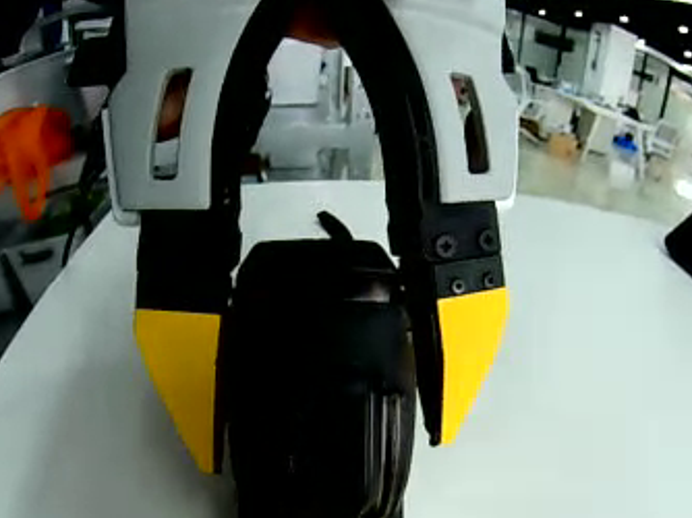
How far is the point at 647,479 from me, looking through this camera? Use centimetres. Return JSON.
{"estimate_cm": 14.0}
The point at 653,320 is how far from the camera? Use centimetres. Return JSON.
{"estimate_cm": 25.3}
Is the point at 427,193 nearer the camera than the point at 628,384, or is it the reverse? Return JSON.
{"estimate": "point at 427,193"}
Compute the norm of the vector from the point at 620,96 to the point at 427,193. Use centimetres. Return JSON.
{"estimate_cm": 524.9}
